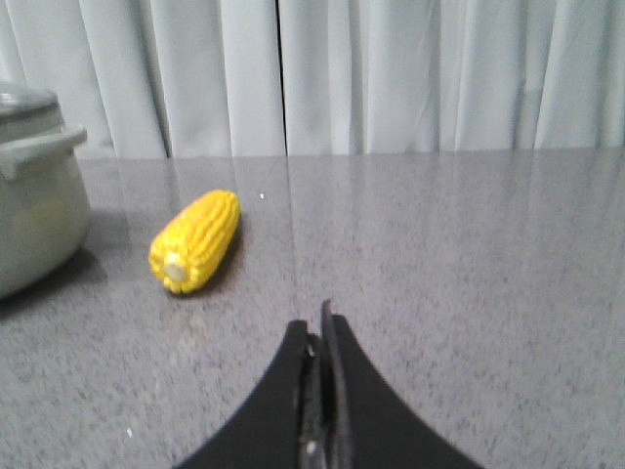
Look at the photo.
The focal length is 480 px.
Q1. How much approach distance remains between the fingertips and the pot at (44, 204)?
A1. Roughly 10.2in

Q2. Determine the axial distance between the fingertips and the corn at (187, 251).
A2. Roughly 9.3in

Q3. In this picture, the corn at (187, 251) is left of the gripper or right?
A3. Left

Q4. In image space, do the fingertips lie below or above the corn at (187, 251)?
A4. Below

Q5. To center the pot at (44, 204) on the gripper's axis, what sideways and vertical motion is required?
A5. Left 8.3in, then down 1.9in

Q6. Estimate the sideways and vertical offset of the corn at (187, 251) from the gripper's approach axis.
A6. Left 3.8in, then down 3.1in

